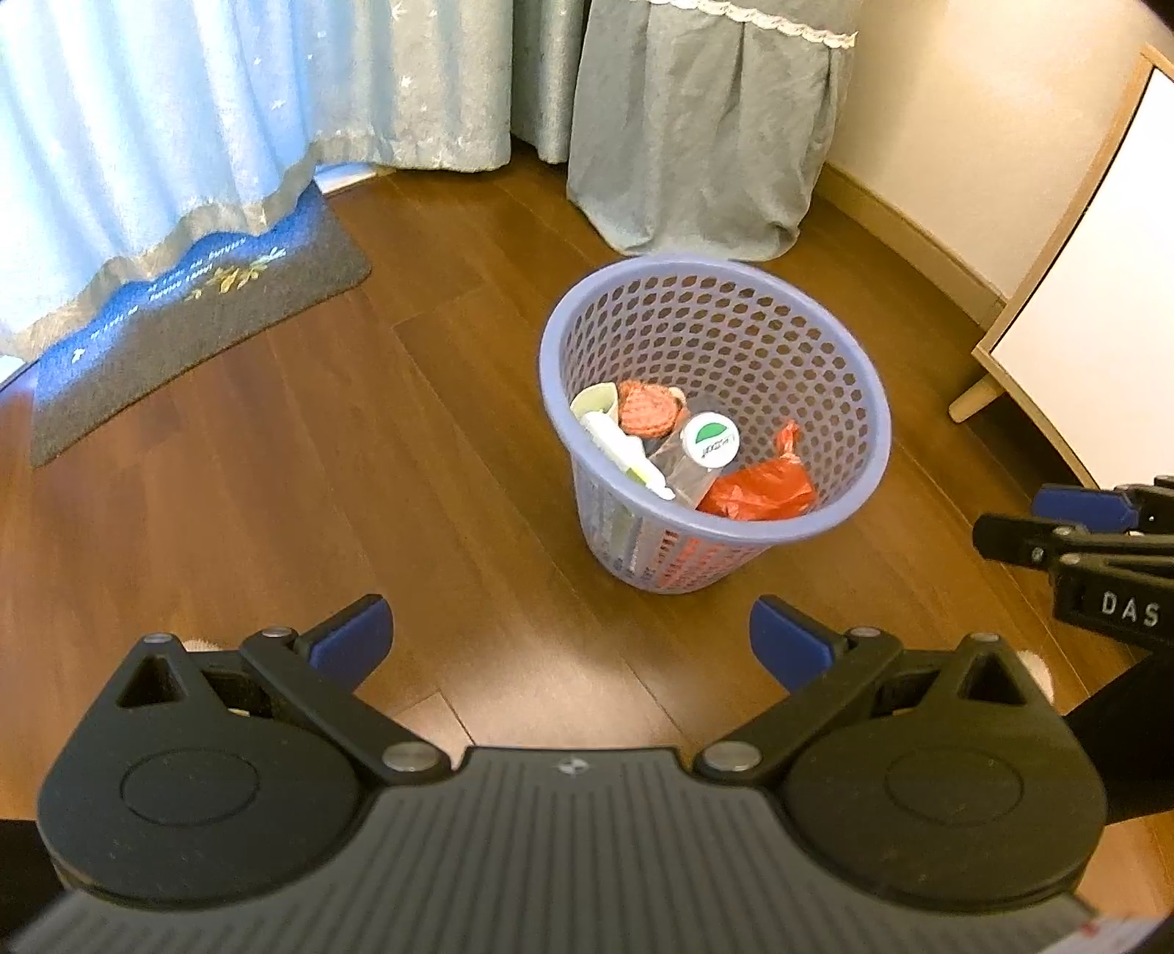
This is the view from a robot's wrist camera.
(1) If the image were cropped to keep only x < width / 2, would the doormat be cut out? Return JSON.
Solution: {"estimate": "no"}
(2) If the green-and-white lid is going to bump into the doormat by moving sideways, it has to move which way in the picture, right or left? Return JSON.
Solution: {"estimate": "left"}
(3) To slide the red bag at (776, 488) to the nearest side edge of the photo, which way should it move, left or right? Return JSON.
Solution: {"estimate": "right"}
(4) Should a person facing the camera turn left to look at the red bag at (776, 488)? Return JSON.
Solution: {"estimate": "yes"}
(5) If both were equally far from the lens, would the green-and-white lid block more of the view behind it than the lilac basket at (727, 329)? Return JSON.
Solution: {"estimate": "no"}
